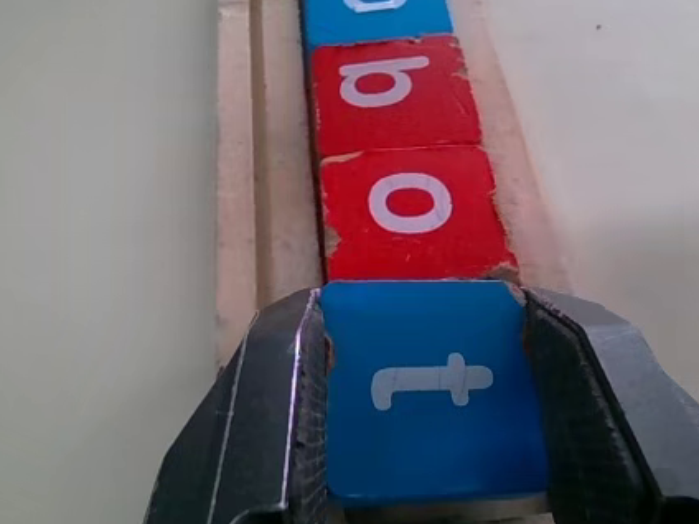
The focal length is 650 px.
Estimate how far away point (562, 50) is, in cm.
14.9
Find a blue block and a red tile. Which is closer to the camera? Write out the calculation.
Blue block: at (412, 439), depth ≈ 8.6 cm
Red tile: at (409, 213), depth ≈ 11.0 cm
Depths: 8.6 < 11.0
Answer: blue block
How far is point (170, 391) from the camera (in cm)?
10.7
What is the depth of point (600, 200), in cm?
12.7
